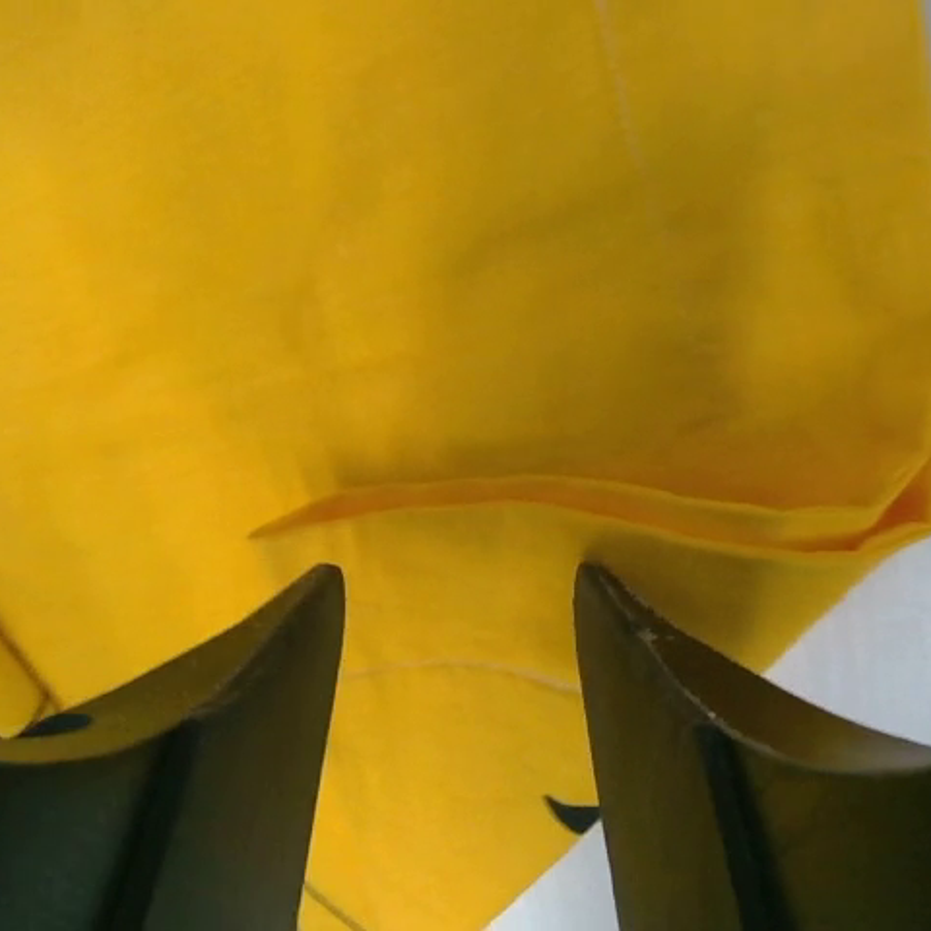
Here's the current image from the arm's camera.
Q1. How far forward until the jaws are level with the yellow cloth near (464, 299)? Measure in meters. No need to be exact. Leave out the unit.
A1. 0.04

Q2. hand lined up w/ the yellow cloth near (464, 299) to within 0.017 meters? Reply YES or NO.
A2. NO

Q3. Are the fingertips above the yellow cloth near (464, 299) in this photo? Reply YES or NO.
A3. NO

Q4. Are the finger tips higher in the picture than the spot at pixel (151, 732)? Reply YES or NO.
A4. YES

